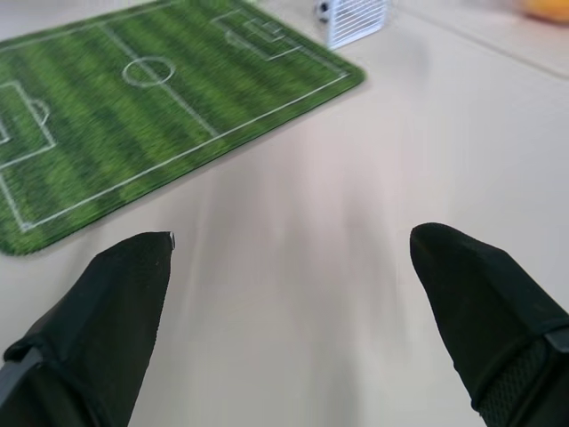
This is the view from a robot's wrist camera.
Q1. Please report the distance between the lens and point (458, 305). (Unit: centimeters)
A1. 7.7

Q2. Is point (501, 273) located more distant from the camera compared to point (256, 183)? Answer yes or no.
A2. No.

Q3. Say the depth of point (283, 345). (Unit: centimeters)
A3. 12.9

Q4. Straight-line distance, point (458, 305) to point (256, 183) (centimeters)?
A4. 11.9

Q5. Tell me if point (360, 241) is farther away than point (156, 326). Answer yes or no.
A5. Yes.

Q6. What depth does the camera see point (251, 263) at (centimeters)?
A6. 15.1

Q7. distance from point (501, 273) to point (251, 263) (centimeters)?
A7. 10.0

